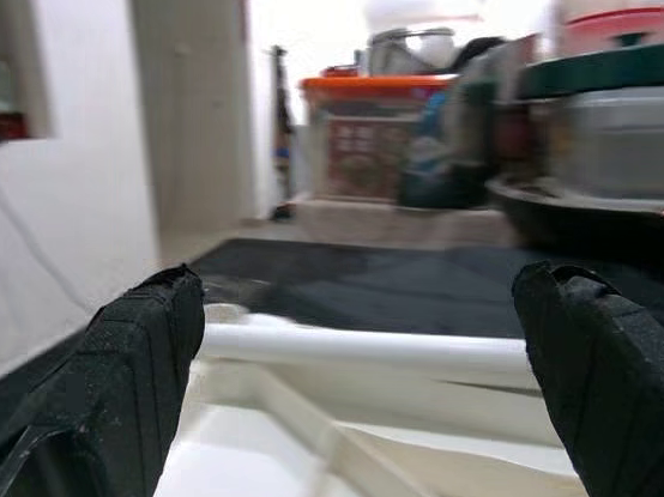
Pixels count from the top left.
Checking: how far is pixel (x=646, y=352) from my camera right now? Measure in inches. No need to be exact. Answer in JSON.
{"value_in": 3}
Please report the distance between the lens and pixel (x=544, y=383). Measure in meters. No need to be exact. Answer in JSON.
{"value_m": 0.09}
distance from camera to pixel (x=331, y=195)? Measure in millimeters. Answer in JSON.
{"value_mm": 1057}
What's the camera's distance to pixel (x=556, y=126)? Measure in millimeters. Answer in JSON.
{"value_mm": 740}
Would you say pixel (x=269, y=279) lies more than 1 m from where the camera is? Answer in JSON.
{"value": false}
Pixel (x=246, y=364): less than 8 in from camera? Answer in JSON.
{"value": false}
